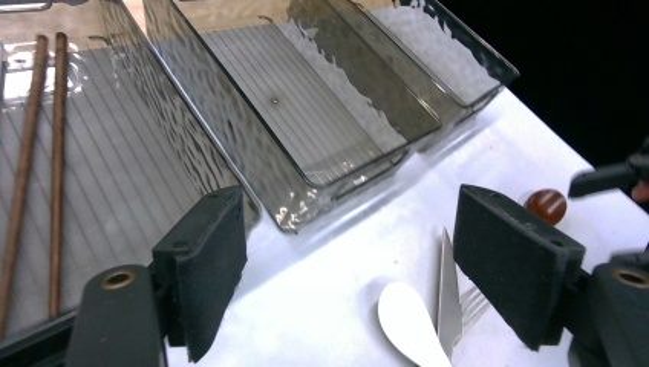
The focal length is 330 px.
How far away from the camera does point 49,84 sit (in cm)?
26.4

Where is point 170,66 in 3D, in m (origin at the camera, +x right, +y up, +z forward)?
(-0.144, 0.111, 0.310)

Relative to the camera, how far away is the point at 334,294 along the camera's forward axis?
0.847 ft

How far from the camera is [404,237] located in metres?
0.310

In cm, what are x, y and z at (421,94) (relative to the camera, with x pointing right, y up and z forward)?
(10.0, 9.2, 34.0)

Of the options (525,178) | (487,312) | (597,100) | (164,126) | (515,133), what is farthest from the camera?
(597,100)

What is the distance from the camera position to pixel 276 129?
0.322 metres

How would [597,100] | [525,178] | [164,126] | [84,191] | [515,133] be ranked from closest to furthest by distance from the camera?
[84,191] → [164,126] → [525,178] → [515,133] → [597,100]

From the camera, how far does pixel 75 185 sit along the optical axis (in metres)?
0.232

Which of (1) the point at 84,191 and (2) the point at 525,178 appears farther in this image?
(2) the point at 525,178

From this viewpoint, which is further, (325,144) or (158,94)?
(325,144)

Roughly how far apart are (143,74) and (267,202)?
0.140 metres

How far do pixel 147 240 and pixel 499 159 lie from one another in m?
0.407

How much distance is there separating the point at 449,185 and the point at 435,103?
0.094m

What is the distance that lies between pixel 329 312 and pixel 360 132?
192 mm

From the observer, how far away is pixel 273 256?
0.257 metres

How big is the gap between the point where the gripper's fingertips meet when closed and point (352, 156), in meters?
0.228

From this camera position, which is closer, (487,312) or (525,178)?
(487,312)

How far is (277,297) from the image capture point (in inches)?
9.53

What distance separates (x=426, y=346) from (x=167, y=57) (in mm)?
333

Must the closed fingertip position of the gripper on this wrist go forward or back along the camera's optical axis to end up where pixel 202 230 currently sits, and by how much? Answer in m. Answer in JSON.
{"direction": "back", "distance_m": 0.040}

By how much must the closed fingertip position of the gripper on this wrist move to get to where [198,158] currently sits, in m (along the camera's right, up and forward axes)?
(-0.098, 0.026, 0.119)

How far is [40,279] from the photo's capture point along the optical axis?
196mm

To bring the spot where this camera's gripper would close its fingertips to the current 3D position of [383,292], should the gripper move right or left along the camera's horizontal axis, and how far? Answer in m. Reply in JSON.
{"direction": "right", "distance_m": 0.036}

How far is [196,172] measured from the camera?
0.246m

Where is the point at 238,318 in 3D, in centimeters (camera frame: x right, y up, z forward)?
(-5.8, -9.2, 22.5)

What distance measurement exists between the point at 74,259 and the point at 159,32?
8.10 inches
